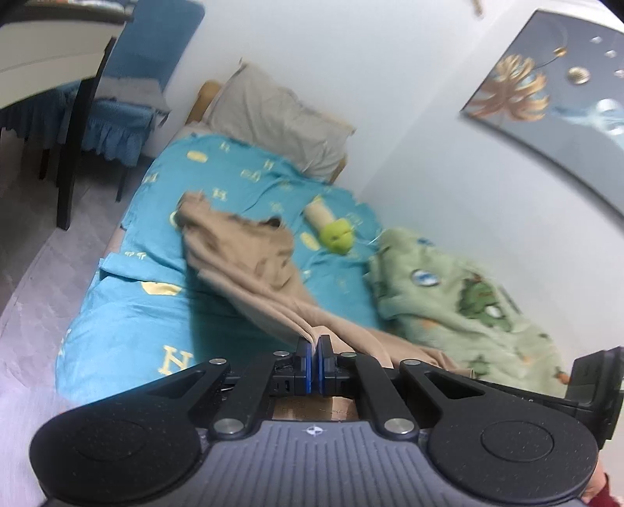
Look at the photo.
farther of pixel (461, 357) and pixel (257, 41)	pixel (257, 41)
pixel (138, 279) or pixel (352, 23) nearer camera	pixel (138, 279)
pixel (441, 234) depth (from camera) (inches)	46.9
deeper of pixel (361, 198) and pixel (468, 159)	pixel (361, 198)
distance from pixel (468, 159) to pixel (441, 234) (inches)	14.9
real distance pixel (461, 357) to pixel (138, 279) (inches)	24.5
